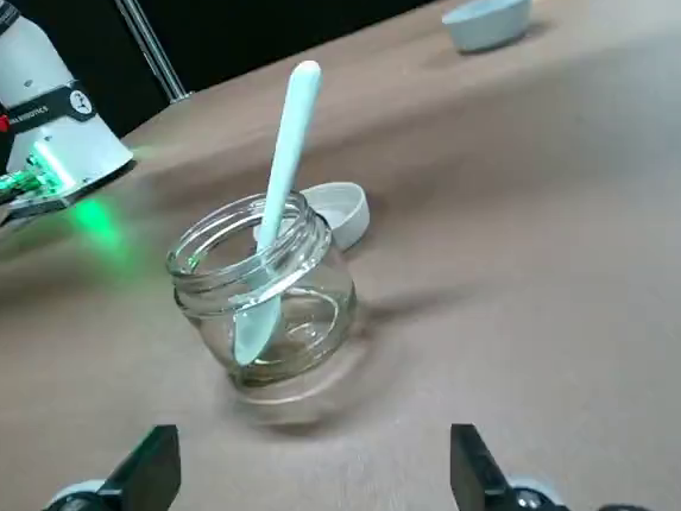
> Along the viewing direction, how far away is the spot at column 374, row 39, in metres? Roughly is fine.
1.00 metres
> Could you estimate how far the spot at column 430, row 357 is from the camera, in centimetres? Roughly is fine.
21 centimetres
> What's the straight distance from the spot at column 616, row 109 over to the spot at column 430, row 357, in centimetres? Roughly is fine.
26 centimetres
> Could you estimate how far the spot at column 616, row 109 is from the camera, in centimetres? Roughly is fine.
34 centimetres
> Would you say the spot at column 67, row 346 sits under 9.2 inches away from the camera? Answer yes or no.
no
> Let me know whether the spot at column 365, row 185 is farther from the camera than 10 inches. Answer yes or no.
yes
